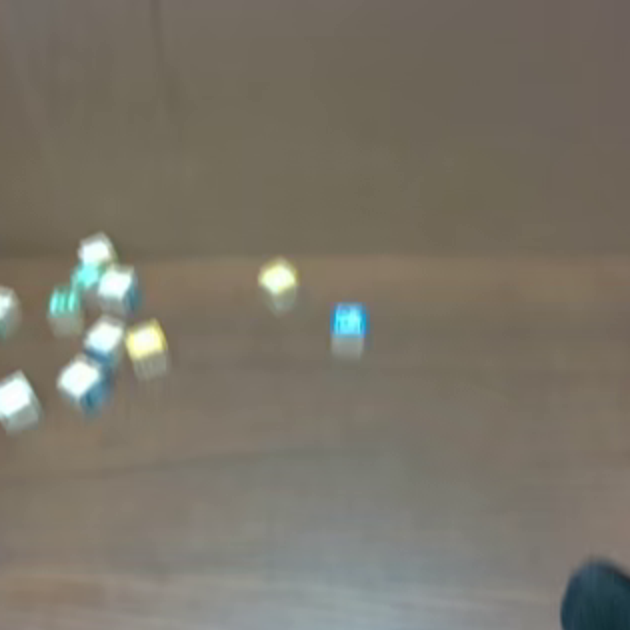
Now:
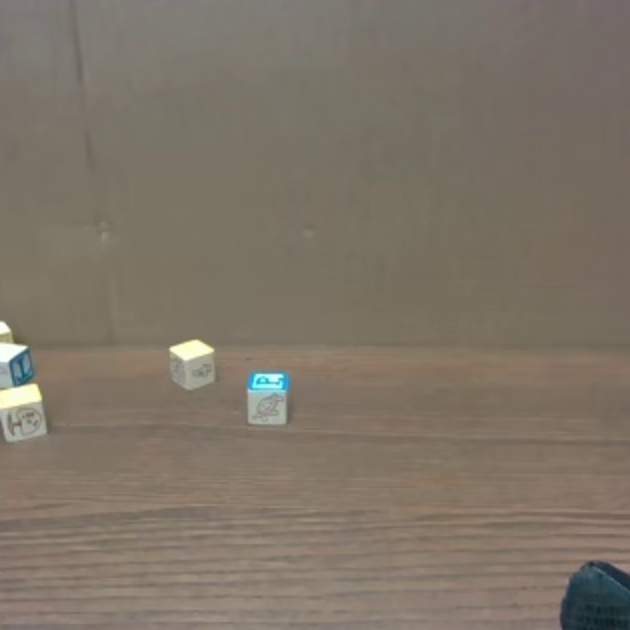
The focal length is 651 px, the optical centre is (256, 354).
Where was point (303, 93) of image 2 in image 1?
[385, 27]
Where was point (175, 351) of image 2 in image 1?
[263, 280]
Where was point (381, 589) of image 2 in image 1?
[446, 521]
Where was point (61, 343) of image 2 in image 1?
[153, 251]
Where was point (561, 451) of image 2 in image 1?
[597, 383]
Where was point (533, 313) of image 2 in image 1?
[592, 219]
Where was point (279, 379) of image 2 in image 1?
[361, 317]
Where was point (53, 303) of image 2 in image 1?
[144, 217]
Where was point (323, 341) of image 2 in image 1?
[392, 245]
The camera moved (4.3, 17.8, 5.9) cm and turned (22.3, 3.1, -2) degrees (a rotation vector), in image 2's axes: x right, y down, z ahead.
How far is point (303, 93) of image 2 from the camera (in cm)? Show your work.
Match in image 1: (385, 27)
Lens distortion: small
Without the rotation = (385, 27) rotated by (-22.3, -3.1, 2) degrees = (343, 309)
Parallax in y = 309 - 93 = 216 px
Pixels from centre = 309 - 354 = -45 px
Depth = (focal length × move down - pixels from centre × move ahead) / parallax = (651 × 17.8 - (-45) × 5.9) / 216 = (11587.8 - (-265.5)) / 216 = 11853.3 / 216 = 54.9 cm
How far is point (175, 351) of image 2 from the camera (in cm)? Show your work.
Match in image 1: (263, 280)
Lens distortion: small
Without the rotation = (263, 280) rotated by (-22.3, -3.1, 2) degrees = (225, 538)
Parallax in y = 538 - 351 = 187 px
Pixels from centre = 538 - 354 = 184 px
Depth = (focal length × move down - pixels from centre × move ahead) / parallax = (651 × 17.8 - 184 × 5.9) / 187 = (11587.8 - 1085.6) / 187 = 10502.2 / 187 = 56.2 cm
